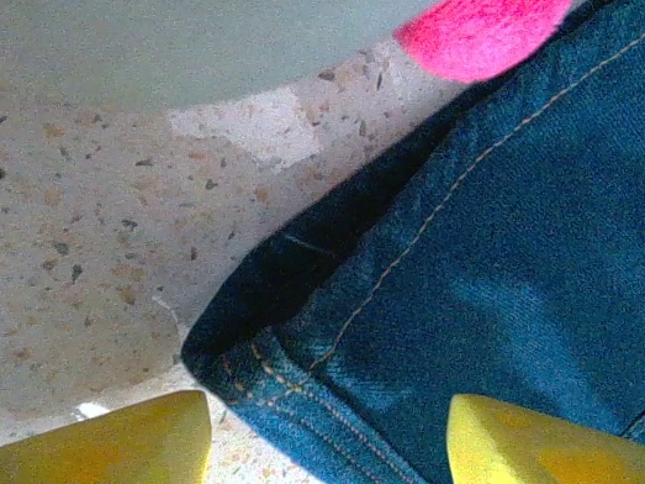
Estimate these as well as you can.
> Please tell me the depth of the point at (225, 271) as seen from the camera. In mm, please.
96
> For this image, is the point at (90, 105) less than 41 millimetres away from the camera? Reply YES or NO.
NO
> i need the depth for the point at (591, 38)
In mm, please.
113
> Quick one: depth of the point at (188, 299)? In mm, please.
95
